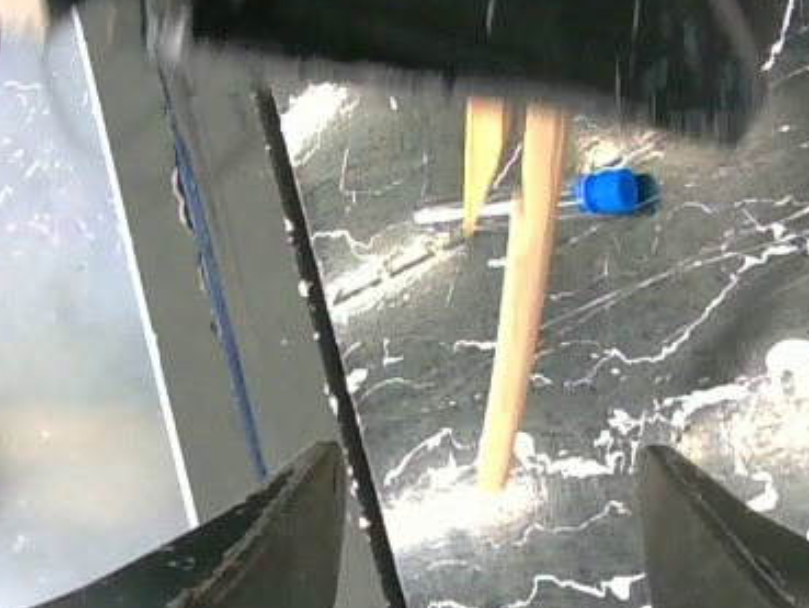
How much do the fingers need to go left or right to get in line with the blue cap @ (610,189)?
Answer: Right 1.4 in.
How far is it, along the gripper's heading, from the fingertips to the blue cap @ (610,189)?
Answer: Approx. 4.6 in.
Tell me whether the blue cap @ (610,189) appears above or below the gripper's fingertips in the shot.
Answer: Above.
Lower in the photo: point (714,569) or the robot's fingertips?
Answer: Point (714,569).
